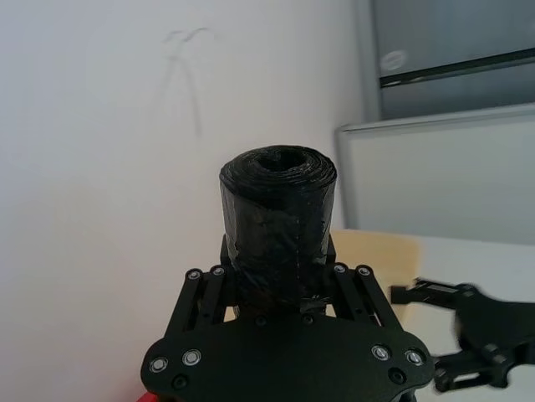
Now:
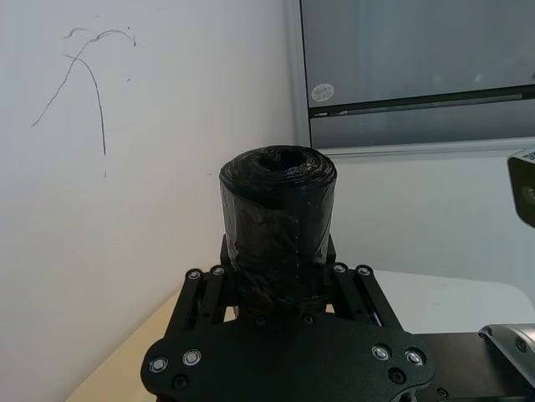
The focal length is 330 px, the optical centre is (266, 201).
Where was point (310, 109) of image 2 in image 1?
[380, 78]
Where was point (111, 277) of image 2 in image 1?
[207, 242]
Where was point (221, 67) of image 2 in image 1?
[290, 47]
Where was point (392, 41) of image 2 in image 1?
out of view
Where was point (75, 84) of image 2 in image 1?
[174, 80]
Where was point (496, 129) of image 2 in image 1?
out of view
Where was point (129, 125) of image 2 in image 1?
[216, 111]
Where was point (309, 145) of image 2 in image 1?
[380, 116]
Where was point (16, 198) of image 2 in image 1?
[139, 177]
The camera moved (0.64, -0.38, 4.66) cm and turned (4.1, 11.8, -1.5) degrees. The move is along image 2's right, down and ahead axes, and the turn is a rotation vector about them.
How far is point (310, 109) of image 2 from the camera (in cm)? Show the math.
Match in image 1: (380, 78)
Lens distortion: small
Without the rotation = (380, 78) rotated by (-4.1, -11.8, 1.5) degrees = (309, 111)
Shift in y = 111 - 109 = 2 px, too small to triangulate
Depth by eye ~ 114.6 cm
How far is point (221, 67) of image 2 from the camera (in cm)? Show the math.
Match in image 1: (290, 47)
Lens distortion: small
Without the rotation = (290, 47) rotated by (-4.1, -11.8, 1.5) degrees = (226, 74)
Shift in y = 74 - 67 = 7 px, too small to triangulate
Depth by eye ~ 63.7 cm
